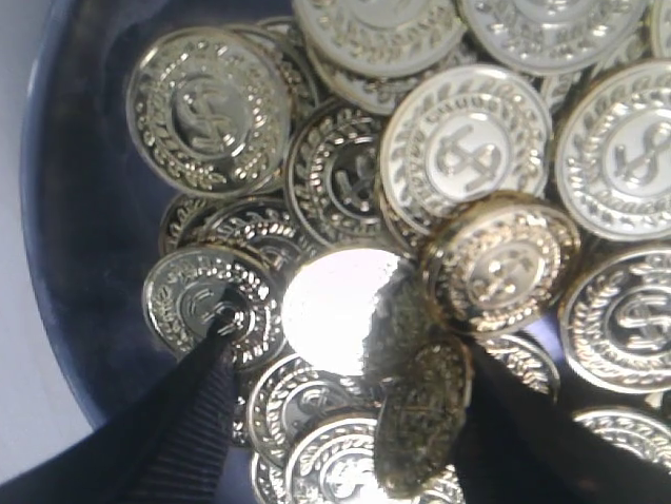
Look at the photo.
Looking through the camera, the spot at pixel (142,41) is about 10 cm away.
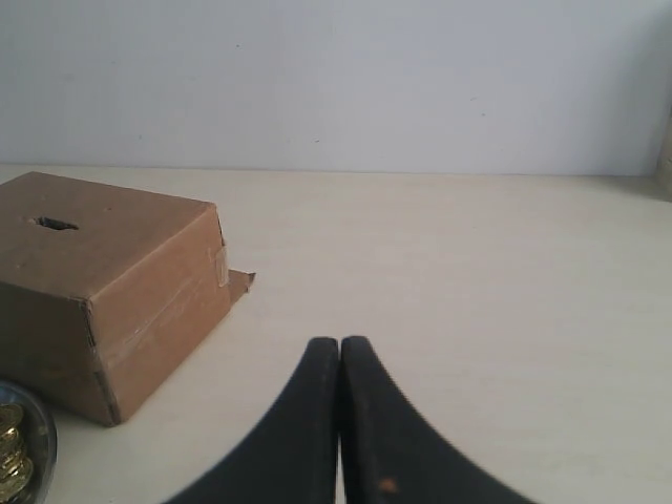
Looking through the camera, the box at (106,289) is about 31 cm away.
